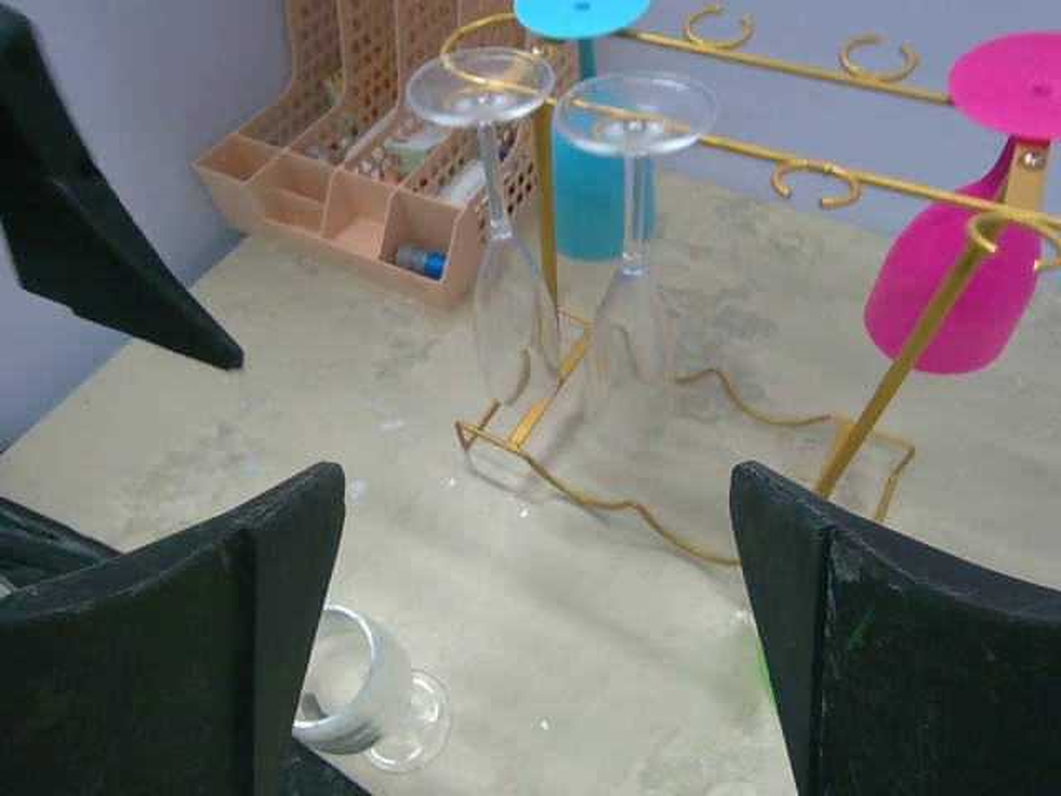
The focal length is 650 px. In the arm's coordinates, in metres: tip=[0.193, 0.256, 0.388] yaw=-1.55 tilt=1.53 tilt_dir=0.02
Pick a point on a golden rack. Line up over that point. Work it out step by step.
Golden rack: pixel (1015, 206)
Going straight down, the gripper lands at: (586, 748)
Offset right in the image ~ 0.180 m
Offset up in the image ~ 0.129 m
Image right, in the arm's axes = (cos(yaw), sin(yaw)) = (cos(-1.55), sin(-1.55)) = (0.021, -1.000)
Image up, in the arm's axes = (-sin(yaw), cos(yaw)) = (1.000, 0.021)
Move = offset right * image right + offset up * image up = 0.180 * (0.021, -1.000) + 0.129 * (1.000, 0.021) = (0.133, -0.177) m
Target = tip + move = (0.193, 0.256) + (0.133, -0.177) = (0.326, 0.079) m
Distance to move = sqrt(0.133**2 + (-0.177)**2) = 0.221 m
Lined up already (within 0.02 m)? 0.221 >= 0.02, so no
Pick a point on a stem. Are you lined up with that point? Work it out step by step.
Stem: pixel (488, 136)
Going straight down, the gripper lands at: (586, 748)
Offset right in the image ~ -0.027 m
Offset up in the image ~ 0.215 m
Image right, in the arm's axes = (cos(yaw), sin(yaw)) = (cos(-1.55), sin(-1.55)) = (0.021, -1.000)
Image up, in the arm's axes = (-sin(yaw), cos(yaw)) = (1.000, 0.021)
Move = offset right * image right + offset up * image up = -0.027 * (0.021, -1.000) + 0.215 * (1.000, 0.021) = (0.214, 0.032) m
Target = tip + move = (0.193, 0.256) + (0.214, 0.032) = (0.407, 0.288) m
Distance to move = sqrt(0.214**2 + 0.032**2) = 0.216 m
Lined up (within 0.02 m)? 0.216 >= 0.02, so no
